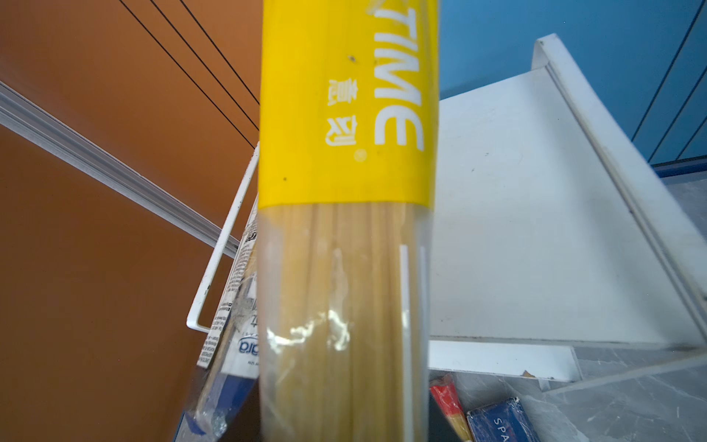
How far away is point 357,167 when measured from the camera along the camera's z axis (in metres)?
0.063

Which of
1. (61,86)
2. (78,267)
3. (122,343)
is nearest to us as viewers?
(61,86)

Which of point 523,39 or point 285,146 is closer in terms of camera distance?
point 285,146

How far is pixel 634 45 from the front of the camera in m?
0.291

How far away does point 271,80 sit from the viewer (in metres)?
0.074

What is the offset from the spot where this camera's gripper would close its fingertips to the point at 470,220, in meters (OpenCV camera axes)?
(0.085, -0.046, 0.072)

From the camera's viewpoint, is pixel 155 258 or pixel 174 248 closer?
pixel 155 258

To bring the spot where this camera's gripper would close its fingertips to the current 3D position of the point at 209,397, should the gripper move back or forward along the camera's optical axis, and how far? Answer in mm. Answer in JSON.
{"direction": "forward", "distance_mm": 45}

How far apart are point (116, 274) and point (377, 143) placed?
719 millimetres

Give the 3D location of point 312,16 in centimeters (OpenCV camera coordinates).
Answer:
(-0.9, -5.4, 7.2)

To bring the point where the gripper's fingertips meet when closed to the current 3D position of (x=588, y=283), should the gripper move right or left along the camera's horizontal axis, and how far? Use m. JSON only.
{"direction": "right", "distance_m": 0.122}

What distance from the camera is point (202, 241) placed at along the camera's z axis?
732 millimetres

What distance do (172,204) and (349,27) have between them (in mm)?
731

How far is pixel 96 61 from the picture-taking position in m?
0.371

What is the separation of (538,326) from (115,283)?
737 mm

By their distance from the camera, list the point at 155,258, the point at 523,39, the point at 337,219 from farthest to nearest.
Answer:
1. the point at 155,258
2. the point at 523,39
3. the point at 337,219

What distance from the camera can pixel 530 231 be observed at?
5.78 inches

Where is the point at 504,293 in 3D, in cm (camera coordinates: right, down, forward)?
(8.8, 4.1, 13.6)

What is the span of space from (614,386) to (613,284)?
34.8 cm

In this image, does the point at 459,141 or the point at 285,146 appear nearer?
the point at 285,146

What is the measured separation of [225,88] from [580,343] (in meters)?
0.465

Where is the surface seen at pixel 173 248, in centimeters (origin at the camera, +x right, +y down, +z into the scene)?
(-45.4, 8.6, 66.0)

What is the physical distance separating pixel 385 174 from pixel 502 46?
0.354 metres

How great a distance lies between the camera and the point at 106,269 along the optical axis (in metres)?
0.534

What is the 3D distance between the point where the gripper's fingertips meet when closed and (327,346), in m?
0.046

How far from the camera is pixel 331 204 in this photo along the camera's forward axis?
0.200 ft

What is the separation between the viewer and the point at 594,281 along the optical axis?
0.123 metres
